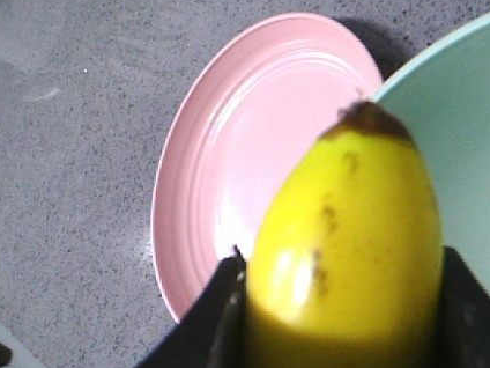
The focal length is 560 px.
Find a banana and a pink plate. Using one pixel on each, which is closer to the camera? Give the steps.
Banana: at (347, 260), depth ≈ 8.3 cm
Pink plate: at (275, 87), depth ≈ 36.5 cm
Depths: 8.3 < 36.5
Answer: banana
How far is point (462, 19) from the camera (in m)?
0.29
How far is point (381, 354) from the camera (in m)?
0.08
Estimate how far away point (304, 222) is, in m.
0.09
